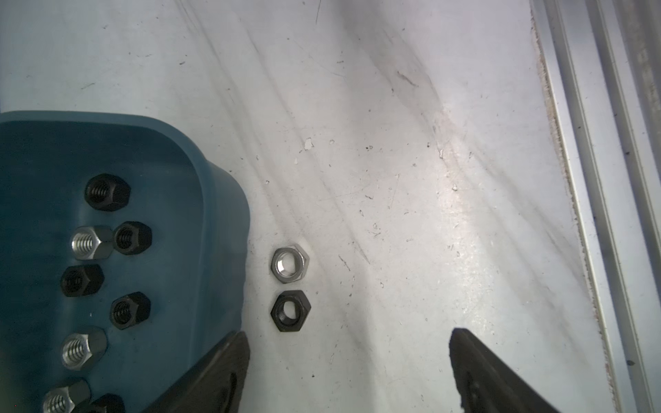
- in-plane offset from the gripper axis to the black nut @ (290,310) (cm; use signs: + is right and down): (-3.4, 4.8)
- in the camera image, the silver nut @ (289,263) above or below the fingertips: above
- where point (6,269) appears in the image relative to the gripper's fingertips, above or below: above
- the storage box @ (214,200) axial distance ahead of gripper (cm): 3.8
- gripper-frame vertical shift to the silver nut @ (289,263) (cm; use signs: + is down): 2.3
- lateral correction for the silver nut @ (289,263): left
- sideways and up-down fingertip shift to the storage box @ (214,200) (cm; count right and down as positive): (-5.9, -4.1)
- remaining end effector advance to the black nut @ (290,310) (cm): 5.3
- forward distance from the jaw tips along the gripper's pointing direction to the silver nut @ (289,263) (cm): 7.1
